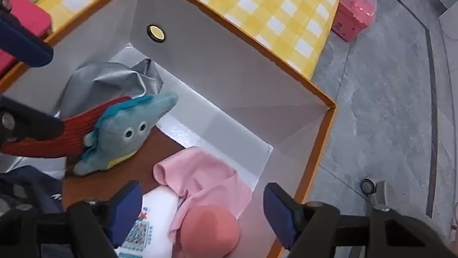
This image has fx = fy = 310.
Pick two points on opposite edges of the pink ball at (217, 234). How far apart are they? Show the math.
Actual span ≈ 5.2 cm
Edge pixels: (179, 233), (240, 235)
Span in the image = sqrt((240 - 179)^2 + (235 - 233)^2) = 61 px
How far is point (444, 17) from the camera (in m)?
1.851
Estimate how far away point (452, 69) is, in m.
1.514
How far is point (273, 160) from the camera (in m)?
0.314
